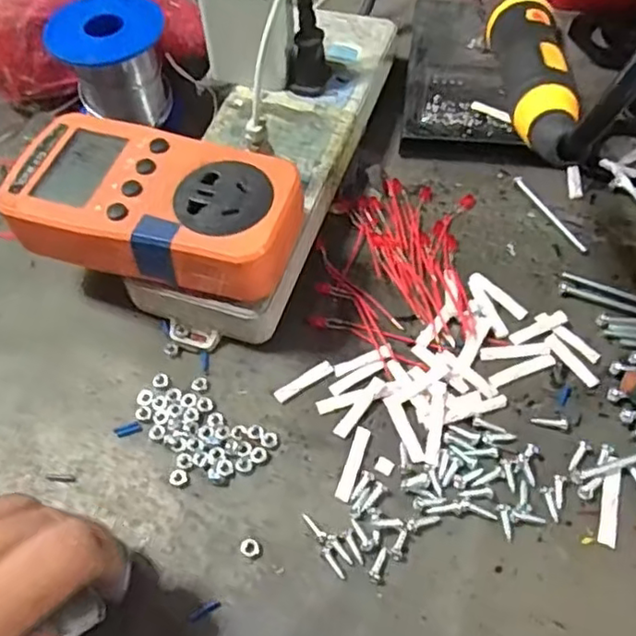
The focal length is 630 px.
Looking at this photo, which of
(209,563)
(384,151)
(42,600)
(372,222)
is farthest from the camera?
(384,151)

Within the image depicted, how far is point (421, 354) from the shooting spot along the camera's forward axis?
11.46 inches

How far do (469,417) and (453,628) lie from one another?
0.083 meters

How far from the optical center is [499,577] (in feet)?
0.799

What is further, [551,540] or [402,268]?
[402,268]

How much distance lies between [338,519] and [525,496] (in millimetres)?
76

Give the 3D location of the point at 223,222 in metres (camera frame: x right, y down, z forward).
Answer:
(-0.039, -0.039, 0.256)

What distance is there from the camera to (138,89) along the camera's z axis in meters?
0.362

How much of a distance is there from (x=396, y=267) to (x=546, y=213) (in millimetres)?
89

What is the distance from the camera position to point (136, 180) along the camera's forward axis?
0.880 feet

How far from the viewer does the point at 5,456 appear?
10.80 inches

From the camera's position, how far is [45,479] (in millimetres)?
267

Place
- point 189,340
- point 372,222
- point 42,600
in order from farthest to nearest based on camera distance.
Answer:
point 372,222, point 189,340, point 42,600

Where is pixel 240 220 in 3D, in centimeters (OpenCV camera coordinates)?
(-3.2, -4.0, 25.6)

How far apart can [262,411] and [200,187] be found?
0.334ft

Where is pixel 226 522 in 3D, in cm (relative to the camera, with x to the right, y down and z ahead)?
(-3.7, 8.3, 25.6)

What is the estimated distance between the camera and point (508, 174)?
356 millimetres

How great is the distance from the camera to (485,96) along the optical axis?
1.225 ft

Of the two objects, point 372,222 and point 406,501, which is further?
point 372,222

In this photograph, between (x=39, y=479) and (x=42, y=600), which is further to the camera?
(x=39, y=479)

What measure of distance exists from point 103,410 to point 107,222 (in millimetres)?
86

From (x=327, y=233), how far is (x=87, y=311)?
0.129 meters

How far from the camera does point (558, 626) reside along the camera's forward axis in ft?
0.771
